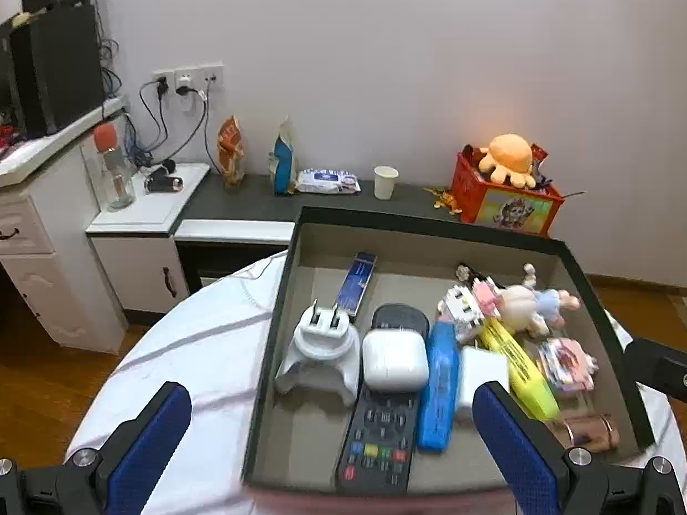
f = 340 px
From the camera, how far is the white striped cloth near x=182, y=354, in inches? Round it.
10 in.

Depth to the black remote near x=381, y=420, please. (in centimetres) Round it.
20 cm.

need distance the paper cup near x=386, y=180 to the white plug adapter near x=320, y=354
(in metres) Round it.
0.87 m.

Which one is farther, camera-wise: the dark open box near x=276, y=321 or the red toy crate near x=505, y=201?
The red toy crate.

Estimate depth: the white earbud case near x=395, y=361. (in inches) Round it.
8 in.

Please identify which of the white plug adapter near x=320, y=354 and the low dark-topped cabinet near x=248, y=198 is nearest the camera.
The white plug adapter.

